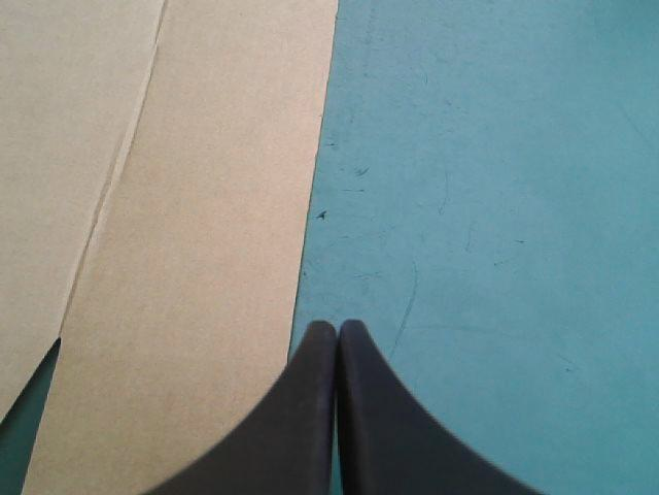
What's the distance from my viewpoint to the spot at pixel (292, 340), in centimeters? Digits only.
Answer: 23.3
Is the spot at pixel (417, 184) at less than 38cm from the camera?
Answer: yes
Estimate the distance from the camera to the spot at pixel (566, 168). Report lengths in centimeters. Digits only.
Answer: 27.9
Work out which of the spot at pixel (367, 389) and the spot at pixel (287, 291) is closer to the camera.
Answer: spot at pixel (367, 389)
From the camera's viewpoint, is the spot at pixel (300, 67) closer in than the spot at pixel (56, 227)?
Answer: no
